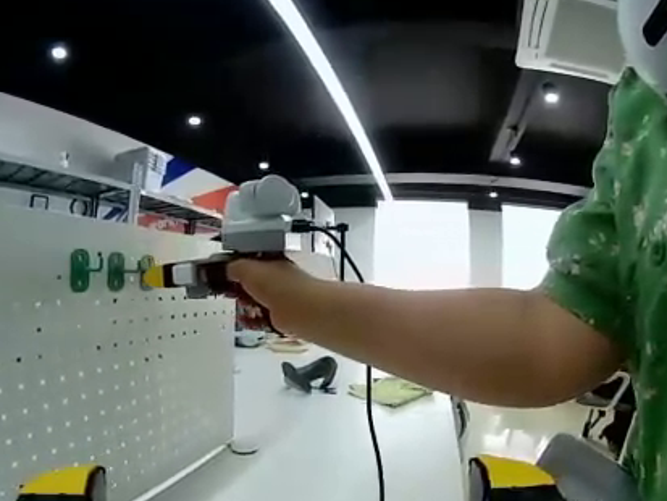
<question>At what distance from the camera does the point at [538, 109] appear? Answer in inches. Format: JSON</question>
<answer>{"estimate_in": 123.2}</answer>
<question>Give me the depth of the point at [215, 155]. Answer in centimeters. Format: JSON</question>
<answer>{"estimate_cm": 449.8}</answer>
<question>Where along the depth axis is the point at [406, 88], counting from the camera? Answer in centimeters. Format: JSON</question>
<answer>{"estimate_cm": 315.2}</answer>
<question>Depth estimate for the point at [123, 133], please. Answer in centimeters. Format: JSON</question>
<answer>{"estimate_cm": 298.0}</answer>
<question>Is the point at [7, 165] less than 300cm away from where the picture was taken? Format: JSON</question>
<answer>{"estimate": true}</answer>
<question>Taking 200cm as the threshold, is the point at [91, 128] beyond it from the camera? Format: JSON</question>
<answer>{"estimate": true}</answer>
